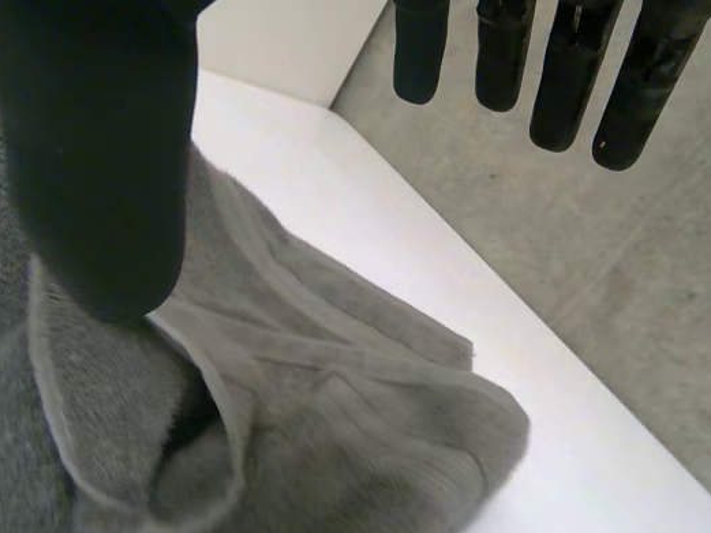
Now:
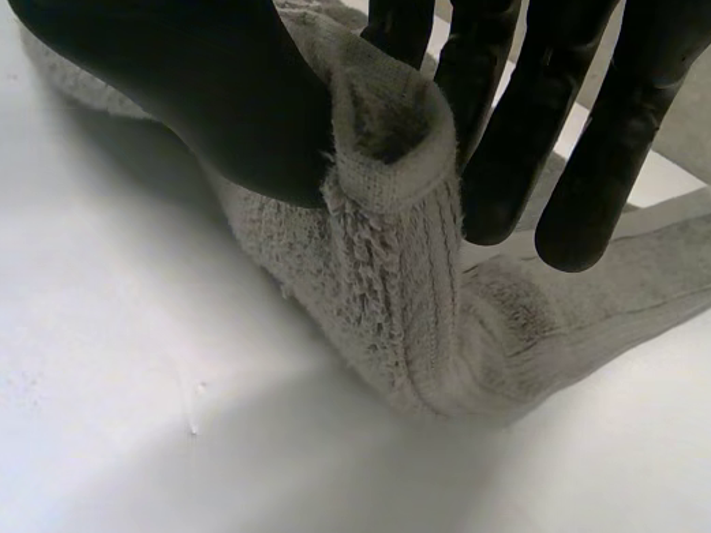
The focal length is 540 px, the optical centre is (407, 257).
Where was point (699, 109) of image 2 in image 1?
[628, 338]
